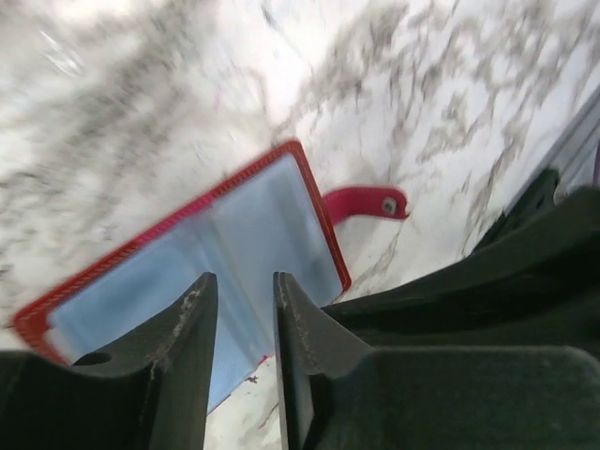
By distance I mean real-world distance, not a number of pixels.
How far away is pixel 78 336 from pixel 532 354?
0.17m

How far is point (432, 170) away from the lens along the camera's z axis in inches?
12.16

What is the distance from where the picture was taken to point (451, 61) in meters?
0.30

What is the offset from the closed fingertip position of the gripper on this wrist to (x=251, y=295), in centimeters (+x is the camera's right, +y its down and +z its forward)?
(-0.6, 1.7, 6.5)

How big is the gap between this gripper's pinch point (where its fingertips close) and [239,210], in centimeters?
6.3

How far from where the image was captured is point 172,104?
17.7 centimetres

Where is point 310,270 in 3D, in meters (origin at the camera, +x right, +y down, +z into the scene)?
(0.006, 0.026, 0.235)

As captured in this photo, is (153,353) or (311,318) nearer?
(153,353)

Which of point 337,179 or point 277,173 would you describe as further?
point 337,179

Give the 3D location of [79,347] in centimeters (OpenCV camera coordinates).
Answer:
(-9.2, 5.1, 16.0)

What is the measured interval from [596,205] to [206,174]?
150 millimetres

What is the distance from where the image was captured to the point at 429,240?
0.32 m

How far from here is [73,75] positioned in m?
0.15

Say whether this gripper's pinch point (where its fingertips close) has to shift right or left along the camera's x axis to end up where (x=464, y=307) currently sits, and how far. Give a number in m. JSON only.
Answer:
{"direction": "right", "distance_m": 0.081}

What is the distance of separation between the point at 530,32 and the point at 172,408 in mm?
417

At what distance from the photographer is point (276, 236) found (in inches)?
8.52

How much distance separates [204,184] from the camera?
7.62 inches

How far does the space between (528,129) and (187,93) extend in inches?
13.32

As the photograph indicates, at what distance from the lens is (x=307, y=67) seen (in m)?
0.22

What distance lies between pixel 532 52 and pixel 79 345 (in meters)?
0.42

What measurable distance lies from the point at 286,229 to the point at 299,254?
1.7 centimetres

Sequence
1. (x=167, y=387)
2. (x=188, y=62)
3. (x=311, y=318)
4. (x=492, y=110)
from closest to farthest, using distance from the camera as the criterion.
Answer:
(x=167, y=387)
(x=311, y=318)
(x=188, y=62)
(x=492, y=110)

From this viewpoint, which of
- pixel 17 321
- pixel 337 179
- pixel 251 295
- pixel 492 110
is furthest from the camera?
pixel 492 110

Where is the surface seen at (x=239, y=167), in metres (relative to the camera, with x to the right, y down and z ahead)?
(-0.031, -0.029, 0.204)

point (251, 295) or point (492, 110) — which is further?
point (492, 110)

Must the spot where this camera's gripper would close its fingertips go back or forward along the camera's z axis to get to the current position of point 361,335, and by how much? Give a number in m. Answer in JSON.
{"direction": "forward", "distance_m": 0.029}

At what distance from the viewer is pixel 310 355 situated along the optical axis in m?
0.07
